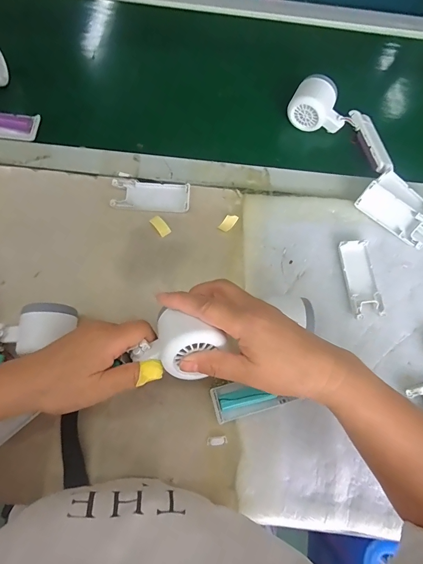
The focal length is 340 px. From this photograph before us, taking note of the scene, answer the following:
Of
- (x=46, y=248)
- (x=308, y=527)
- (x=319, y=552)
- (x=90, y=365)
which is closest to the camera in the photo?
(x=90, y=365)

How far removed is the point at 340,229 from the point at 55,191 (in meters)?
0.393

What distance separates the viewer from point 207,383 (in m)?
0.398

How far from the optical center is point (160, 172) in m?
0.477

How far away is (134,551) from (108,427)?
6.70 inches

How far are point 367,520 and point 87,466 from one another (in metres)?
0.310

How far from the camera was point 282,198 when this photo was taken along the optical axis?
18.40 inches

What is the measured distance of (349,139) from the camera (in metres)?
0.515

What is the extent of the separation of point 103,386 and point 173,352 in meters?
0.059

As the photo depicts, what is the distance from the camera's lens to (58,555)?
0.213 metres

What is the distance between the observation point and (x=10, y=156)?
47.1 centimetres

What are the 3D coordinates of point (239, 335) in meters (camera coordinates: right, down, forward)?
(0.022, 0.041, 0.259)

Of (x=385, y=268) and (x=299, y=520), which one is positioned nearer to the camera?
(x=299, y=520)

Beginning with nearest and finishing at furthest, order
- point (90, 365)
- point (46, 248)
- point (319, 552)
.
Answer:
point (90, 365)
point (46, 248)
point (319, 552)

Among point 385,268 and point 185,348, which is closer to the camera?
point 185,348

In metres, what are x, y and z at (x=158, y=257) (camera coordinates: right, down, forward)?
(-0.069, -0.032, 0.440)

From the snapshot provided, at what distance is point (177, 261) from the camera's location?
0.442 m

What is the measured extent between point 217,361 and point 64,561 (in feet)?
0.521

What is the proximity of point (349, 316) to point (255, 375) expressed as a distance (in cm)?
22.5

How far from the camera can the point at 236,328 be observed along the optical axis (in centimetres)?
25.8

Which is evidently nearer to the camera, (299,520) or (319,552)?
(299,520)

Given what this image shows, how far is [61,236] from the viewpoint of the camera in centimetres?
44.6

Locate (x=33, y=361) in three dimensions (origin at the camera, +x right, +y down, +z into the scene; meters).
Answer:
(-0.145, 0.064, 0.274)
